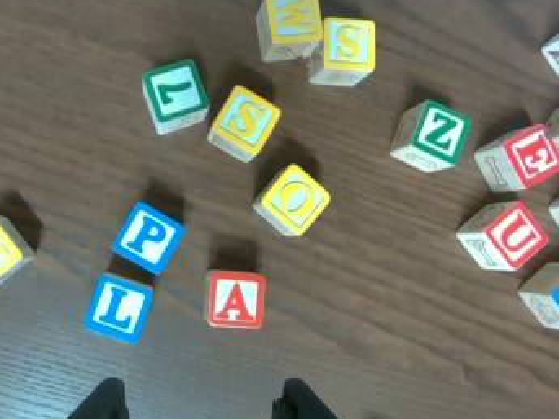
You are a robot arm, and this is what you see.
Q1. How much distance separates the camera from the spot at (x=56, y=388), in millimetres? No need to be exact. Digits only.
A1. 289

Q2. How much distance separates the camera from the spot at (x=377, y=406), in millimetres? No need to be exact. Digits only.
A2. 333

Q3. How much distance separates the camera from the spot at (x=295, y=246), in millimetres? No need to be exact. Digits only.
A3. 327

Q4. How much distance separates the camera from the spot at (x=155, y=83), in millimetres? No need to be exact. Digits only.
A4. 284

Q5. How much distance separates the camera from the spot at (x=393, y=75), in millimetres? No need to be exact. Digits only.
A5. 350

